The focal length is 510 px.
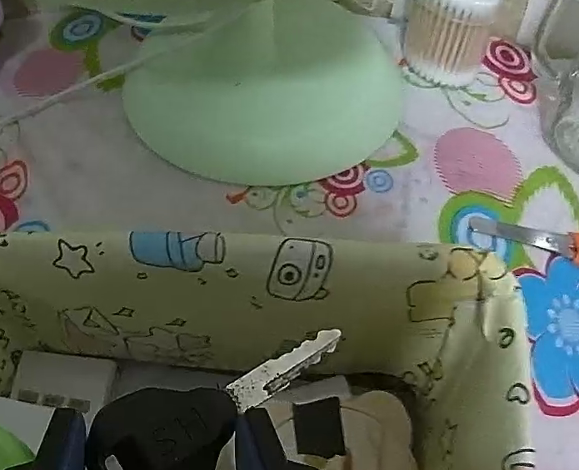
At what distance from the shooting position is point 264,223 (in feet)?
0.85

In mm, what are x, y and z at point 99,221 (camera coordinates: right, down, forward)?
(-100, -8, 258)

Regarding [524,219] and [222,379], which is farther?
[524,219]

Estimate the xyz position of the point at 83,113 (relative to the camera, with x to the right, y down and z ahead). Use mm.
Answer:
(-126, -80, 301)

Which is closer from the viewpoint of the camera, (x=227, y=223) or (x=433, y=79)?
(x=227, y=223)

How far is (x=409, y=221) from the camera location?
0.865 ft

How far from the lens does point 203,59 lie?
28.8 cm

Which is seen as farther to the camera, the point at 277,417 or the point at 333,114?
the point at 333,114

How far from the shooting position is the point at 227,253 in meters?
0.14

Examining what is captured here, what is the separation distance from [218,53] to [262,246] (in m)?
0.18

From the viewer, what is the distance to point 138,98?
29.3cm

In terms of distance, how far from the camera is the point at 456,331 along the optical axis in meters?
0.16

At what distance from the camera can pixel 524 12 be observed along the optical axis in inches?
13.48

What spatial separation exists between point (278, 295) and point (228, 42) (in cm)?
18.0

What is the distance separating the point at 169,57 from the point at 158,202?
0.10 meters

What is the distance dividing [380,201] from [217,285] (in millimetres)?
146

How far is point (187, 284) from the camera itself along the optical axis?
0.482 feet

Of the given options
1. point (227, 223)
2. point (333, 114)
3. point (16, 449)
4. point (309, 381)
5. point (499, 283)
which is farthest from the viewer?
point (333, 114)

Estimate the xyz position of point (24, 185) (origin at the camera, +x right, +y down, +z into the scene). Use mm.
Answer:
(-152, -32, 270)

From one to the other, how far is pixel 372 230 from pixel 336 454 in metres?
0.13

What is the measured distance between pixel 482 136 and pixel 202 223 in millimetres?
179

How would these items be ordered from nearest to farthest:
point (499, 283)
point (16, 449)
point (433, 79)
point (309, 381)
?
1. point (16, 449)
2. point (499, 283)
3. point (309, 381)
4. point (433, 79)

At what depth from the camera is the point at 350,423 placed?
160 mm
